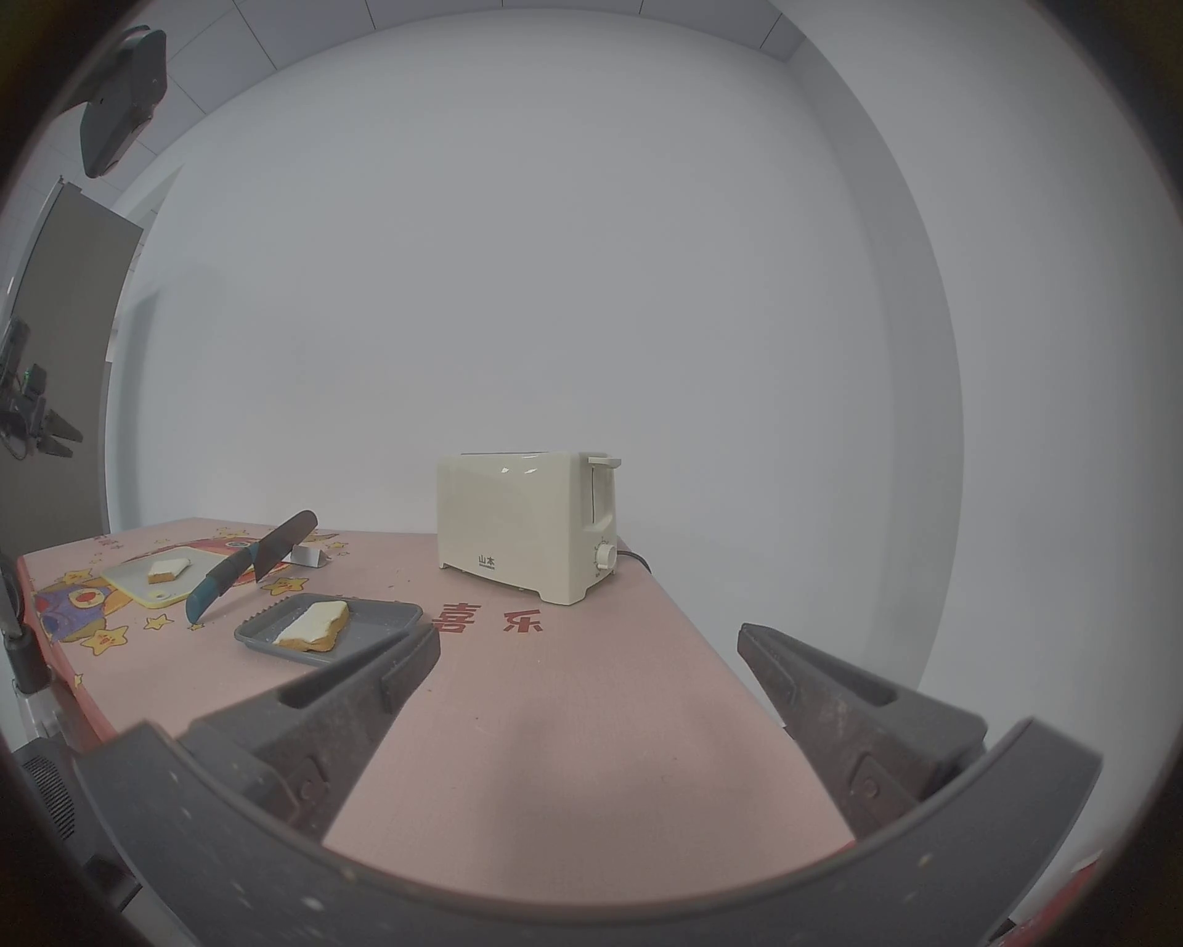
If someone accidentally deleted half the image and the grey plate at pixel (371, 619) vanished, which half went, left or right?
left

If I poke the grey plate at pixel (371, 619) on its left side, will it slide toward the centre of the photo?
yes

